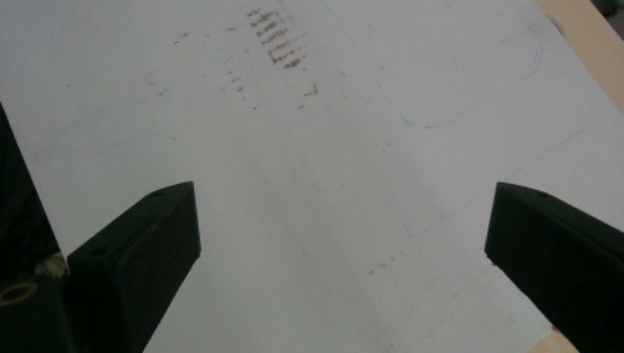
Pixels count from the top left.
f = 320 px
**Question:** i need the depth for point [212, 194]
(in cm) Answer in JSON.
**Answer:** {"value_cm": 26.6}

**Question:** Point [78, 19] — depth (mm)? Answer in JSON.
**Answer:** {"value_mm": 292}

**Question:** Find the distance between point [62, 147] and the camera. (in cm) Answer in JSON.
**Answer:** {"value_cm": 26.5}

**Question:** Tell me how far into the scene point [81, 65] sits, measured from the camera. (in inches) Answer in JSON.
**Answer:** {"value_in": 11.1}

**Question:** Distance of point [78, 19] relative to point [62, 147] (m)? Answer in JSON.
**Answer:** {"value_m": 0.123}

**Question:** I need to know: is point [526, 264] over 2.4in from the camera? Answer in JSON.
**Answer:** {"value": true}

